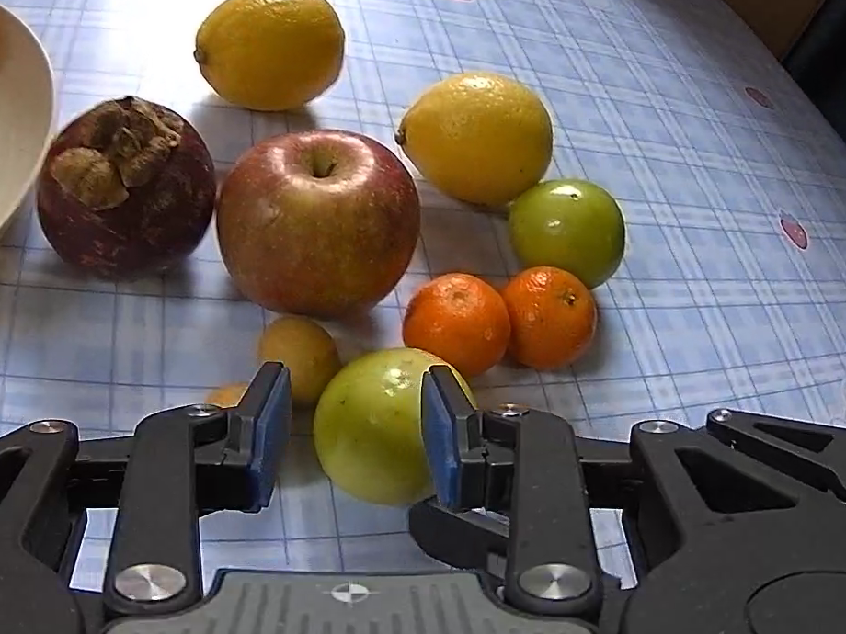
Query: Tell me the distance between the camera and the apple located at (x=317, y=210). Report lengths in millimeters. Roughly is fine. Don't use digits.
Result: one hundred ninety-four millimetres
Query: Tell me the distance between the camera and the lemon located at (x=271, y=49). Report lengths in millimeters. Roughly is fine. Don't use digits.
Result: two hundred sixty-three millimetres
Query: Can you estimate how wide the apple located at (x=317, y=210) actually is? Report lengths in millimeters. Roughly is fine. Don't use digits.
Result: sixty-two millimetres
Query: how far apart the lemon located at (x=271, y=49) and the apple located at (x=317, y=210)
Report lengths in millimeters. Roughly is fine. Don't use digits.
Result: ninety-six millimetres
